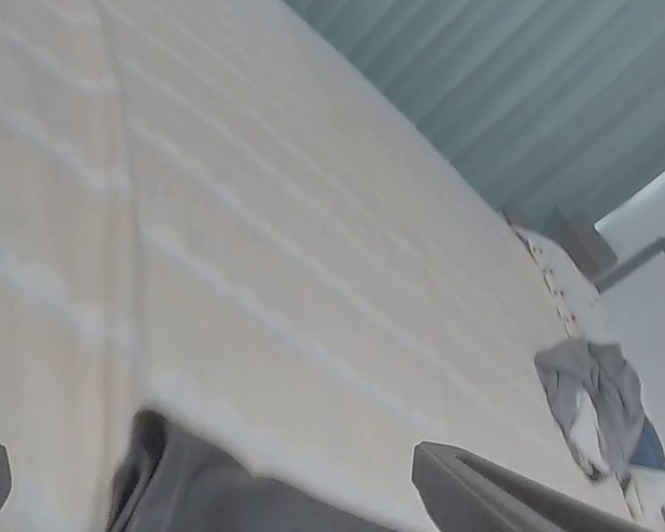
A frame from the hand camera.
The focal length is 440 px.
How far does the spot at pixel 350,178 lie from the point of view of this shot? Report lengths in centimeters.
From the viewpoint of this photo, the spot at pixel 350,178 is 52.4 centimeters away.
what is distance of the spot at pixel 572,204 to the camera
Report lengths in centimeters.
From where the picture was taken, the spot at pixel 572,204 is about 193.0 centimeters away.
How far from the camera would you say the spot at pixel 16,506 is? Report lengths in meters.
The distance between the lens and the spot at pixel 16,506 is 0.106 meters.
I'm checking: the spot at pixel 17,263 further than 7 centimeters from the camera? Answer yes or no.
yes
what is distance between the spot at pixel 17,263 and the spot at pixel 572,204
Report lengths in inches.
distance from the spot at pixel 17,263 to the spot at pixel 572,204 is roughly 85.5 inches
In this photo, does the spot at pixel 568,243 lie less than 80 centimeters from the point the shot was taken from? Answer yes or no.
no
